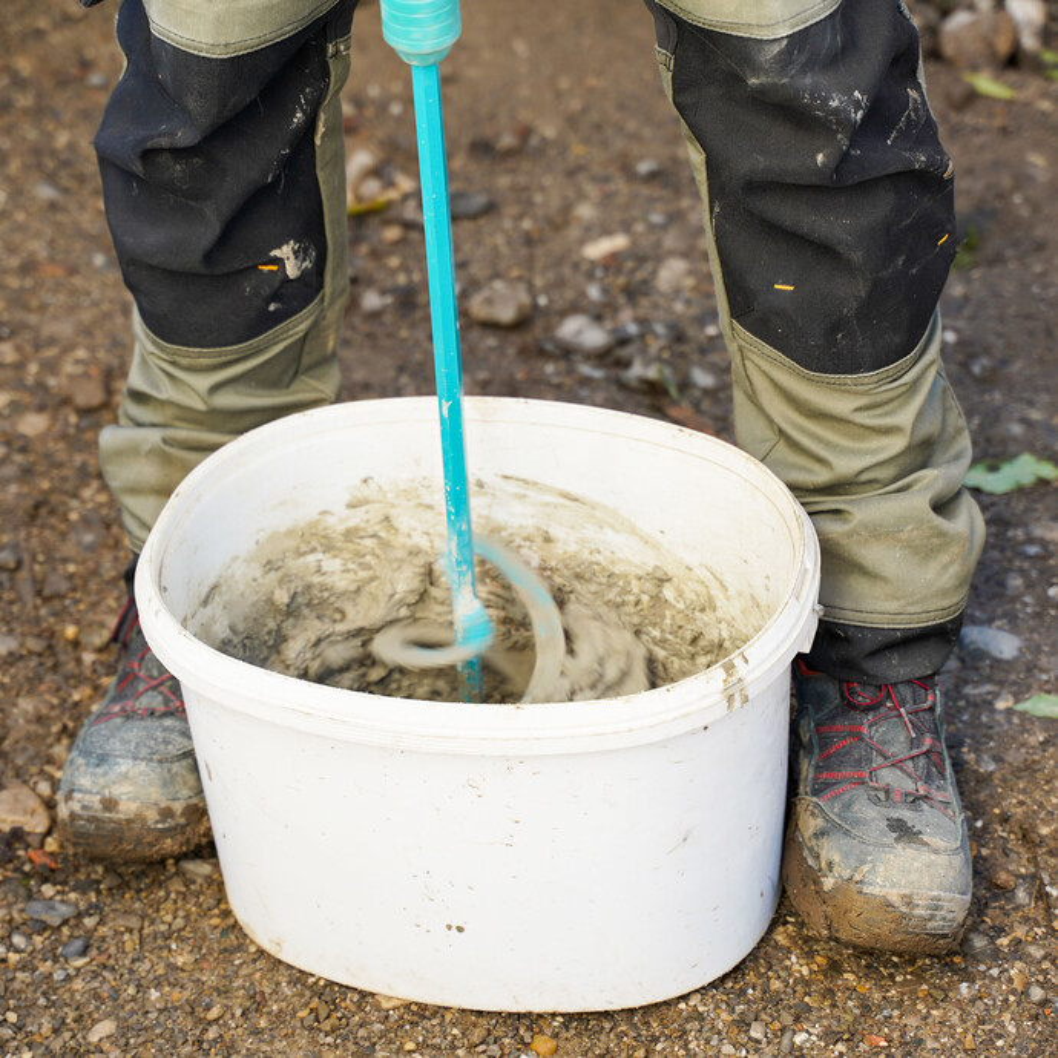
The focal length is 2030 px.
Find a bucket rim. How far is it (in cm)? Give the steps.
Position in the image: (462, 715)
Endpoints: (144, 623), (816, 614)
Size in pixels = sqrt((816 - 144)**2 + (623 - 614)**2) = 672 px
Actual size ~ 36.5 cm
Depth = focal length * actual size / size in pixels = 2030 * 36.5 / 672 = 110.3 cm
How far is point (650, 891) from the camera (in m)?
1.167
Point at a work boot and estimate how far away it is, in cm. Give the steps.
Position in the image: (874, 816)
Endpoints: (850, 681), (899, 951)
Size in pixels = sqrt((899 - 850)**2 + (951 - 681)**2) = 274 px
Actual size ~ 17.1 cm
Depth = focal length * actual size / size in pixels = 2030 * 17.1 / 274 = 126.7 cm
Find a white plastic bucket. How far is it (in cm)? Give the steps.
Position in the image: (496, 784)
Endpoints: (137, 581), (776, 853)
Size in pixels = sqrt((776 - 137)**2 + (853 - 581)**2) = 694 px
Actual size ~ 40.2 cm
Depth = focal length * actual size / size in pixels = 2030 * 40.2 / 694 = 117.6 cm
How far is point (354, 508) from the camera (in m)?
1.368
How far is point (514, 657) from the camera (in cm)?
143.1
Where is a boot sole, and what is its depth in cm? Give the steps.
Position in the image: (871, 910)
Endpoints: (782, 880), (960, 936)
Size in pixels = sqrt((960 - 782)**2 + (936 - 880)**2) = 187 px
Actual size ~ 11.3 cm
Depth = focal length * actual size / size in pixels = 2030 * 11.3 / 187 = 122.7 cm
